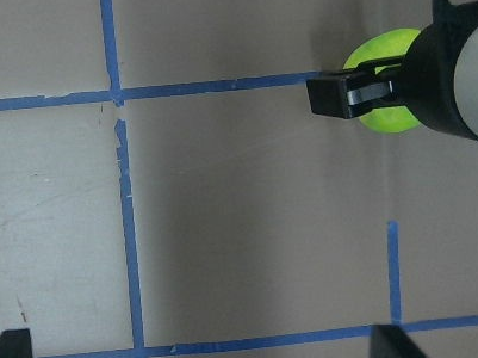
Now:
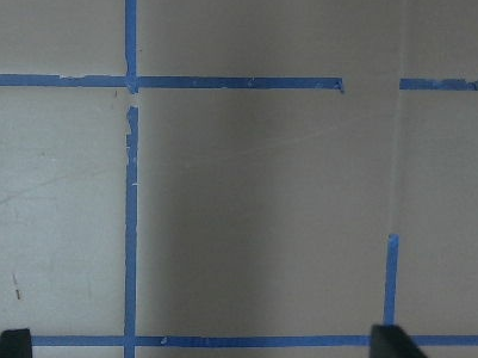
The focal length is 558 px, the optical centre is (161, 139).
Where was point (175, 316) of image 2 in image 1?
[183, 324]
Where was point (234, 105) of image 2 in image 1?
[220, 109]
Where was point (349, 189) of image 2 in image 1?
[343, 180]
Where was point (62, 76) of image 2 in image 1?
[47, 97]
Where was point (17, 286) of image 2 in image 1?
[22, 309]
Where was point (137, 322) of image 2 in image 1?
[145, 333]
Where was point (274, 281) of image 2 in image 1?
[278, 279]
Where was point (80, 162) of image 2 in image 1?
[73, 180]
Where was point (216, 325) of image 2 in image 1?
[224, 329]
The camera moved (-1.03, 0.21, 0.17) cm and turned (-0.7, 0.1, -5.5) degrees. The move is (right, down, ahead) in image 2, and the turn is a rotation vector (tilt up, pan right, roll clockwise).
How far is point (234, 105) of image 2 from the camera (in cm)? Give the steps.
In image 1: (220, 109)
Lens distortion: small
With the camera's turn undone = (220, 109) rotated by (0.7, -0.1, 5.5) degrees = (222, 108)
Disparity in x = 222 - 234 = -12 px
Pixels from centre = 222 - 161 = 61 px
Depth = (focal length * move right - pixels from centre * move ahead) / disparity = (558 * (-1.03) - 61 * 0.17) / (-12) = (-574.74 - 10.37) / (-12) = -585.11 / (-12) = 48.8 cm
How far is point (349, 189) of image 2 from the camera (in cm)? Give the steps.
In image 1: (343, 180)
Lens distortion: small
With the camera's turn undone = (343, 180) rotated by (0.7, -0.1, 5.5) degrees = (337, 190)
Disparity in x = 337 - 349 = -12 px
Pixels from centre = 337 - 161 = 176 px
Depth = (focal length * move right - pixels from centre * move ahead) / disparity = (558 * (-1.03) - 176 * 0.17) / (-12) = (-574.74 - 29.92) / (-12) = -604.66 / (-12) = 50.4 cm
